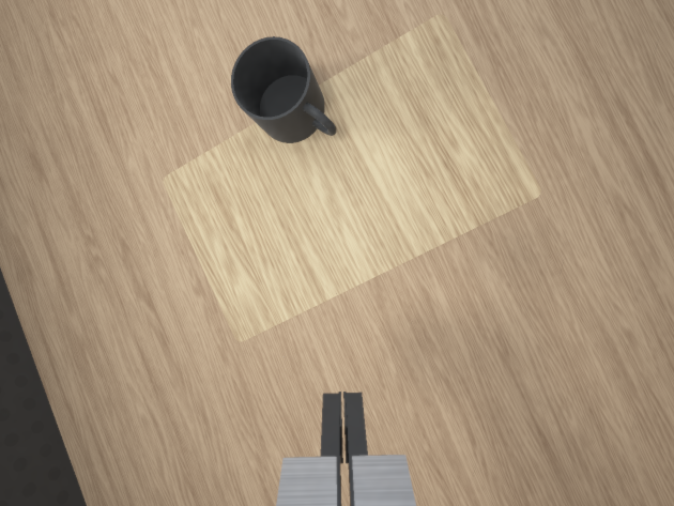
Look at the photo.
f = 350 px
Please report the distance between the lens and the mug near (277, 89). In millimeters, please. 455
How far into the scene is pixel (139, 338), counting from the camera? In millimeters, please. 491
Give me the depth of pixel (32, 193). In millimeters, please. 520
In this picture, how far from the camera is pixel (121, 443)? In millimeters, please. 495
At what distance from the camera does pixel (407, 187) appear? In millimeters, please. 433
